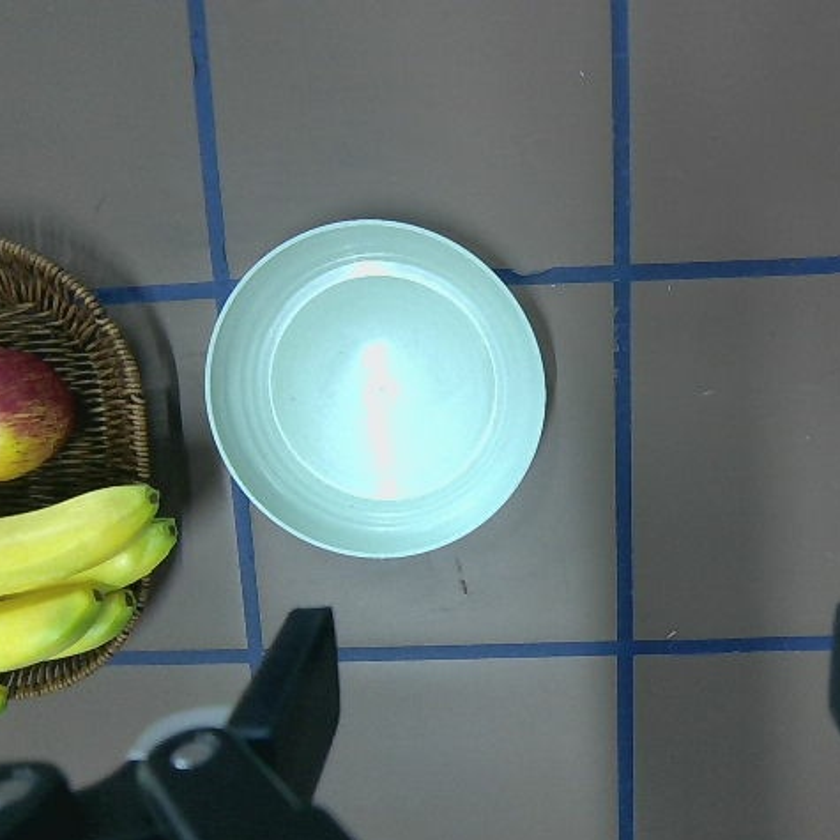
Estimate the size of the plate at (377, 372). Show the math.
Physical span ≈ 19.7 cm
Edge pixels: (253, 268), (495, 510)
Span in the image = √((495 − 253)² + (510 − 268)²) = 342 px
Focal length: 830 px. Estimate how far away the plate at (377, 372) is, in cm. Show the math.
Distance from the camera = focal length × physical span ÷ span in the image = 830 × 19.7 ÷ 342 = 47.8 cm
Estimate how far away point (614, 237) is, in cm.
48.4
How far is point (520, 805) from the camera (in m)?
0.552
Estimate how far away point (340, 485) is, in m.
0.506
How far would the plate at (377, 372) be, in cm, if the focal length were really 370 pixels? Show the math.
Distance from the camera = focal length × physical span ÷ span in the image = 370 × 19.7 ÷ 342 = 21.3 cm
